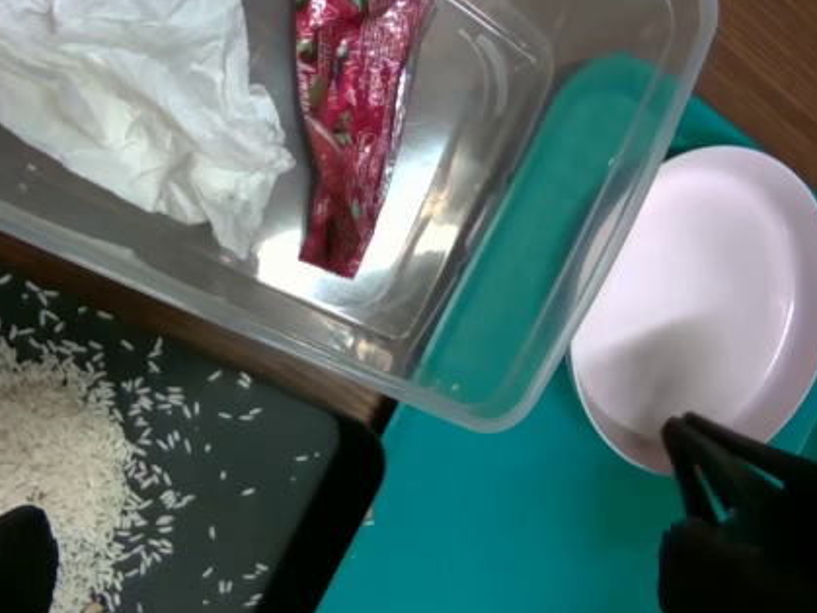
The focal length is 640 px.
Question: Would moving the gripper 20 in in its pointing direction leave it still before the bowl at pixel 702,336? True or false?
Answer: false

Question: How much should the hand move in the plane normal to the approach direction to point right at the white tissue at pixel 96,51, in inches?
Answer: Go 4 in to the left and 2 in up.

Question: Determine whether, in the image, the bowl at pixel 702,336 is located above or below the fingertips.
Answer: The bowl at pixel 702,336 appears above the fingertips in the image.

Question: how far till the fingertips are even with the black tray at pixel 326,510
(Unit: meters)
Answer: Around 0.18 m forward.

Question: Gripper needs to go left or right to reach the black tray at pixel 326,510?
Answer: Left.

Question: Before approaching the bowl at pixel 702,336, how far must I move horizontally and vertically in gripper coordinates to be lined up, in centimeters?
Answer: To center the bowl at pixel 702,336 on the tool axis, the gripper moves 21 cm to the right and 10 cm down.

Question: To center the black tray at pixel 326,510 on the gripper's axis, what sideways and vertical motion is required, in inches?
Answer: The in-plane displacement from the gripper axis to the black tray at pixel 326,510 amounts to 1 in to the left and 6 in down.

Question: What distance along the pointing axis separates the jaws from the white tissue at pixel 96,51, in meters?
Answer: About 0.18 m, forward only.

